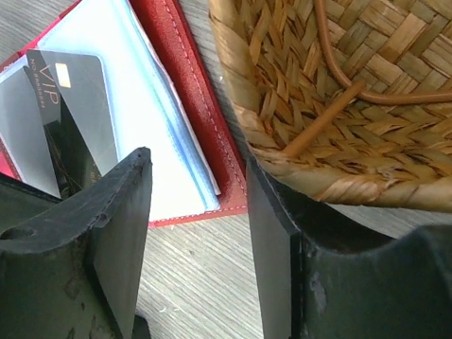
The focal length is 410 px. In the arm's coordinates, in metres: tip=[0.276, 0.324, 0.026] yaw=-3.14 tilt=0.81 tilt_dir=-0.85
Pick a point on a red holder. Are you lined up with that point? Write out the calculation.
Red holder: pixel (177, 45)
Spot straight below the gripper: (213, 150)
Gap right in the image ≈ -0.016 m
Gap up in the image ≈ 0.038 m
Image right, in the arm's axes = (cos(yaw), sin(yaw)) = (cos(-3.14), sin(-3.14)) = (-1.000, -0.002)
Image up, in the arm's axes = (-sin(yaw), cos(yaw)) = (0.002, -1.000)
Move = gap right * image right + gap up * image up = -0.016 * (-1.000, -0.002) + 0.038 * (0.002, -1.000) = (0.016, -0.038) m
New position = tip + move = (0.276, 0.324) + (0.016, -0.038) = (0.292, 0.286) m
Distance to move = sqrt(0.016^2 + (-0.038)^2) = 0.041 m
Lined up (within 0.02 m)? 0.041 >= 0.02, so no
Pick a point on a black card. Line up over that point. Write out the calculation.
Black card: pixel (73, 116)
Spot straight below the gripper: (213, 150)
Gap right in the image ≈ -0.072 m
Gap up in the image ≈ 0.001 m
Image right, in the arm's axes = (cos(yaw), sin(yaw)) = (cos(-3.14), sin(-3.14)) = (-1.000, -0.002)
Image up, in the arm's axes = (-sin(yaw), cos(yaw)) = (0.002, -1.000)
Move = gap right * image right + gap up * image up = -0.072 * (-1.000, -0.002) + 0.001 * (0.002, -1.000) = (0.072, -0.001) m
New position = tip + move = (0.276, 0.324) + (0.072, -0.001) = (0.348, 0.323) m
Distance to move = sqrt(0.072^2 + (-0.001)^2) = 0.072 m
Lined up before moving (within 0.02 m)? 0.072 >= 0.02, so no
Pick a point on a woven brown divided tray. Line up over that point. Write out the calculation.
Woven brown divided tray: pixel (418, 26)
Spot straight below the gripper: (213, 150)
Gap right in the image ≈ 0.064 m
Gap up in the image ≈ 0.051 m
Image right, in the arm's axes = (cos(yaw), sin(yaw)) = (cos(-3.14), sin(-3.14)) = (-1.000, -0.002)
Image up, in the arm's axes = (-sin(yaw), cos(yaw)) = (0.002, -1.000)
Move = gap right * image right + gap up * image up = 0.064 * (-1.000, -0.002) + 0.051 * (0.002, -1.000) = (-0.064, -0.051) m
New position = tip + move = (0.276, 0.324) + (-0.064, -0.051) = (0.212, 0.273) m
Distance to move = sqrt((-0.064)^2 + (-0.051)^2) = 0.082 m
Lined up before moving (within 0.02 m)? 0.082 >= 0.02, so no
